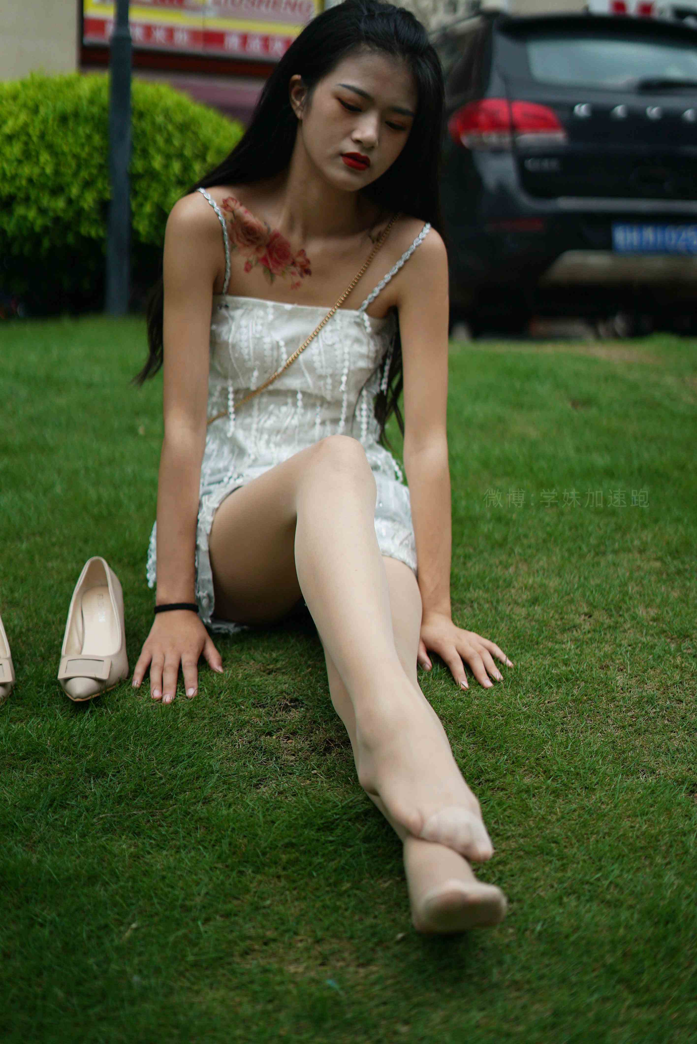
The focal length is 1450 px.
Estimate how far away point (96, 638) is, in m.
1.77
